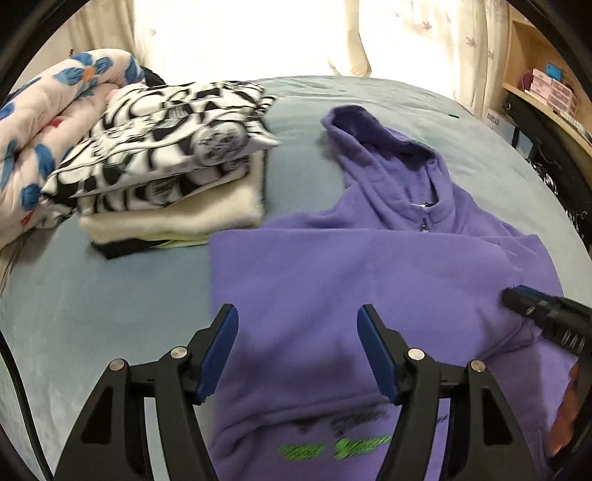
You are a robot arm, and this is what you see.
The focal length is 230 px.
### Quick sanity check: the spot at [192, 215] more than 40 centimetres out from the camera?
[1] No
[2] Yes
1

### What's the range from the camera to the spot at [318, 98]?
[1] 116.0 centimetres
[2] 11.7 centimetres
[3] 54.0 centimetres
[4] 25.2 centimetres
3

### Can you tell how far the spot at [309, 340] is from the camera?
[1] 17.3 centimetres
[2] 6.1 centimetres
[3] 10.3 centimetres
1

